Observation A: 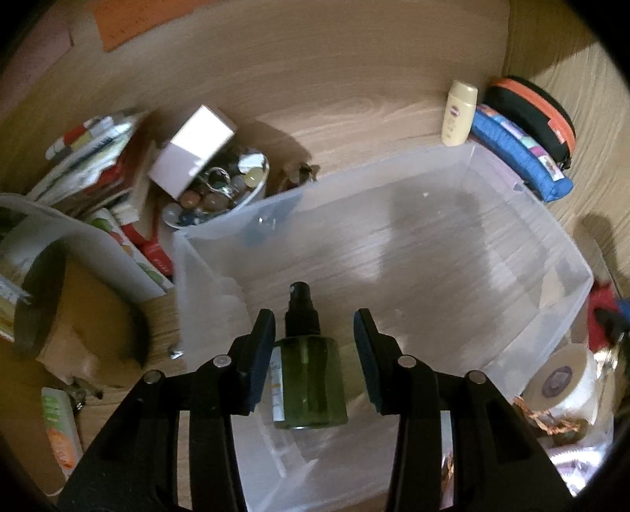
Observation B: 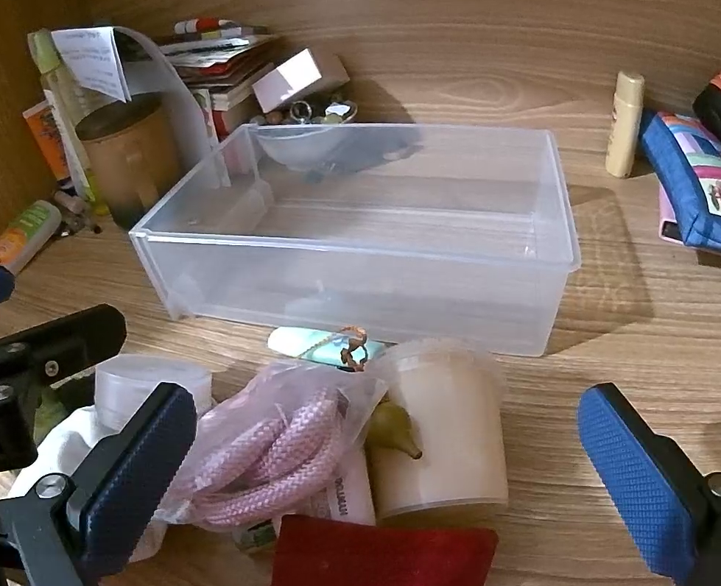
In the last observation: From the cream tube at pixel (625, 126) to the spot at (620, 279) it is 16 cm.
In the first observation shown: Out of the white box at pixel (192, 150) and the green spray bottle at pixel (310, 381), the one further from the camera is the white box.
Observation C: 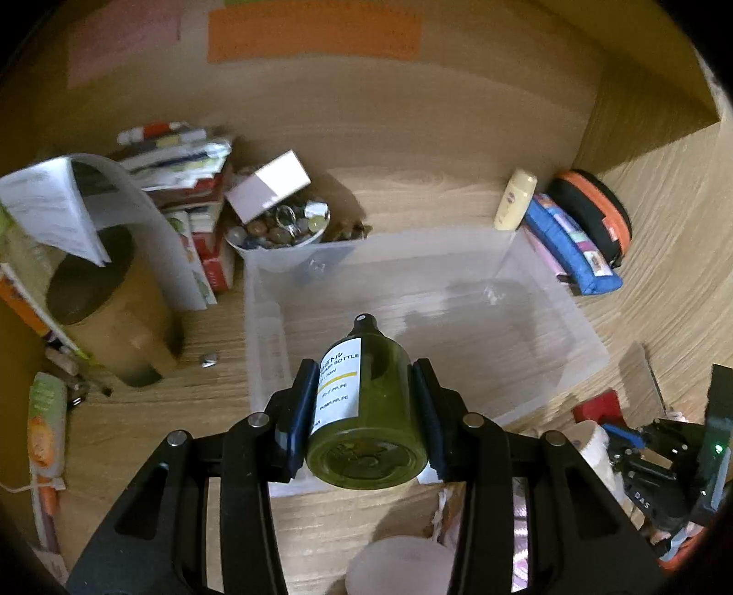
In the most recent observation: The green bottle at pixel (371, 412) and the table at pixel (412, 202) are 33 cm apart.
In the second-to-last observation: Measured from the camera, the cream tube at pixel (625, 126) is 34 cm away.
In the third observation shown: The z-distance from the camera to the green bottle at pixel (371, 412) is 8 cm.
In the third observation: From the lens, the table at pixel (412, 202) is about 36 cm away.
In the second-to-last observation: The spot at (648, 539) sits 6 cm from the camera.
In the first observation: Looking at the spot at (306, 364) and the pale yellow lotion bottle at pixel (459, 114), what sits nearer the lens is the spot at (306, 364).
